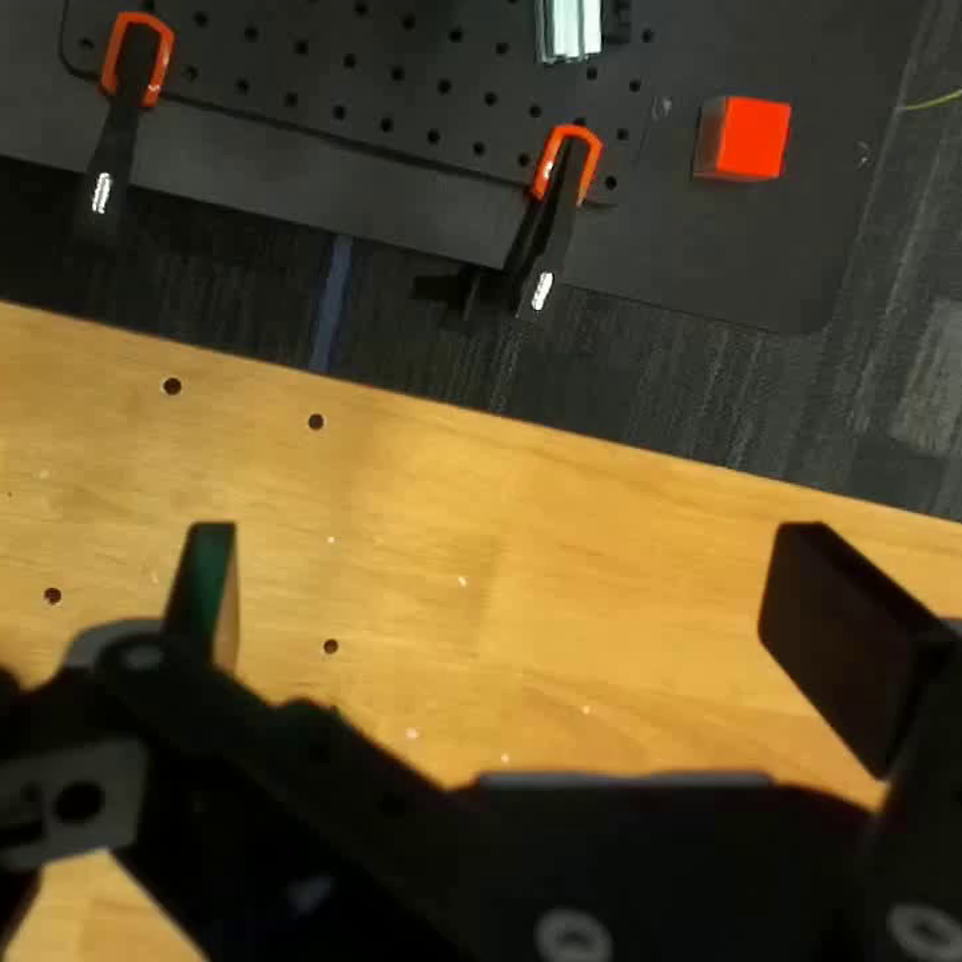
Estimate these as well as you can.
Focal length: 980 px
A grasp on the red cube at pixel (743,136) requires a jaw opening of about 0.050 m.
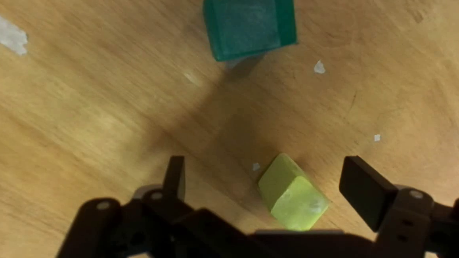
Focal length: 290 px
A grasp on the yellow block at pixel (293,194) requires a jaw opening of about 0.028 m.
